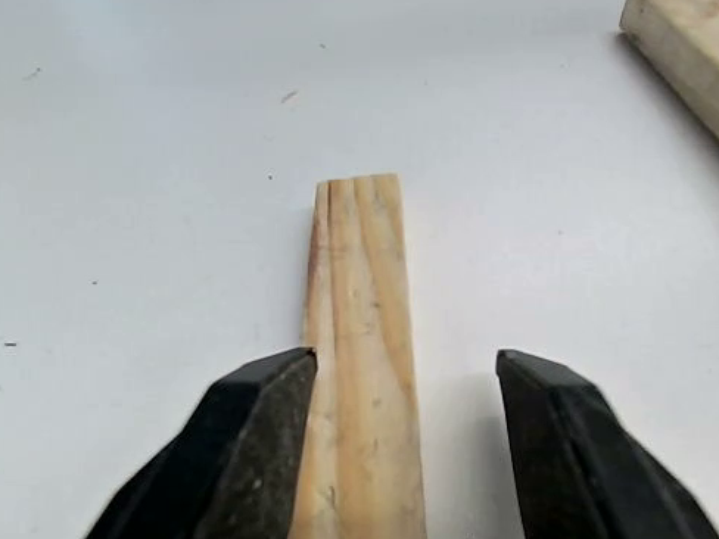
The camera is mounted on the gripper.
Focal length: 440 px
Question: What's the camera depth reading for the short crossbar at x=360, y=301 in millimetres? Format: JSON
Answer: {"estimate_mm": 113}

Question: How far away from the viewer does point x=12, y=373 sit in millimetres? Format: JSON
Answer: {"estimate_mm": 124}

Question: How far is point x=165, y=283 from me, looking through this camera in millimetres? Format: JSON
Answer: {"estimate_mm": 137}

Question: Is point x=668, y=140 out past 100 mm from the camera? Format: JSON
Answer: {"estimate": true}

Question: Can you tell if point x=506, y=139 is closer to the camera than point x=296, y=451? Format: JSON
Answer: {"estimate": false}

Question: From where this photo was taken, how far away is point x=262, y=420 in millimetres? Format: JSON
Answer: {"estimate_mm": 70}

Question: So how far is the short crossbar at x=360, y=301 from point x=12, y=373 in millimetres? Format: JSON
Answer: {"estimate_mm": 95}

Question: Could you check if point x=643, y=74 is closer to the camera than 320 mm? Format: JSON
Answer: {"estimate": true}

